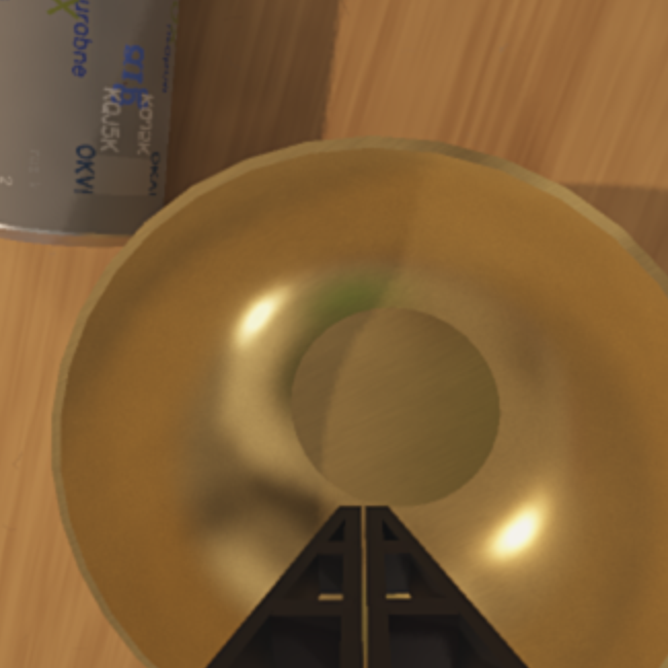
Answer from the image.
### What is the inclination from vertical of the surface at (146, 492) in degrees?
30°

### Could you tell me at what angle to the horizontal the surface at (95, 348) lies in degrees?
81°

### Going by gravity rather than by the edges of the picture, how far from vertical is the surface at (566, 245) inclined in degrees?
27°

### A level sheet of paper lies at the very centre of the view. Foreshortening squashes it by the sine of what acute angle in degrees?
73°

